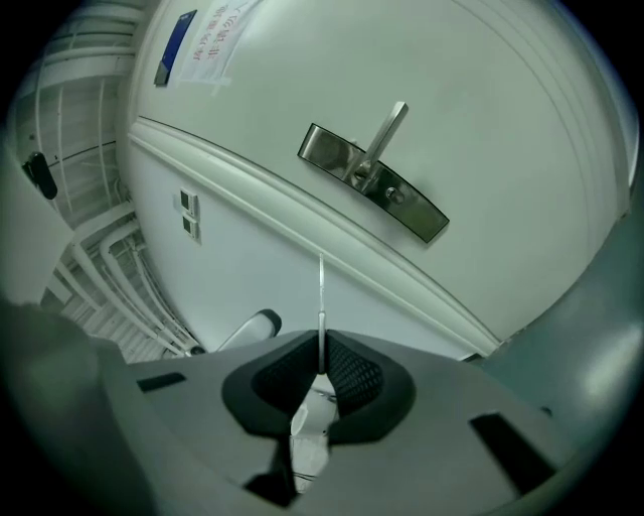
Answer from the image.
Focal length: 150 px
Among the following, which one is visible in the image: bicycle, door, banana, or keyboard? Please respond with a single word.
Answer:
Door
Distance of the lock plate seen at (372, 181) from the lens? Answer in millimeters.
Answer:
Roughly 253 millimetres
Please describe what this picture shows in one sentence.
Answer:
A fisheye view from a gripper shows a pale door with a metal lever handle, a light-coloured wall with switch-like fittings, and white pipes overhead.
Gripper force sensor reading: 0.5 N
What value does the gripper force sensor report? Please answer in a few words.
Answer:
0.5 N
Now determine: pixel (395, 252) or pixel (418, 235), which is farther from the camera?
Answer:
Pixel (395, 252)
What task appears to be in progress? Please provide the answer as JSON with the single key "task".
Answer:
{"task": "approaching a door, possibly to operate its handle"}
